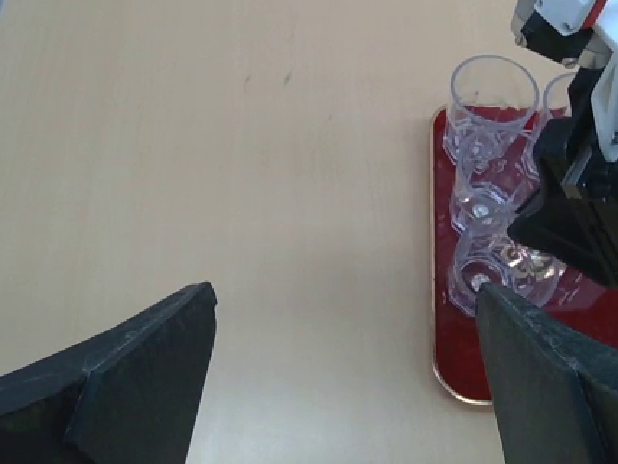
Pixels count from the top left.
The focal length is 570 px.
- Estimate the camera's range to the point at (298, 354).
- 14.8 inches
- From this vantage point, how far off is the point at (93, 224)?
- 16.6 inches
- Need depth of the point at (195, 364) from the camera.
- 5.4 inches
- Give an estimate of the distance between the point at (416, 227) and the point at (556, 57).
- 8.5 inches
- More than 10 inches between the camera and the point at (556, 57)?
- no
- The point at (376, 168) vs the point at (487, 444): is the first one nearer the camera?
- no
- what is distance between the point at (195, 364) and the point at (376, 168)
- 12.7 inches
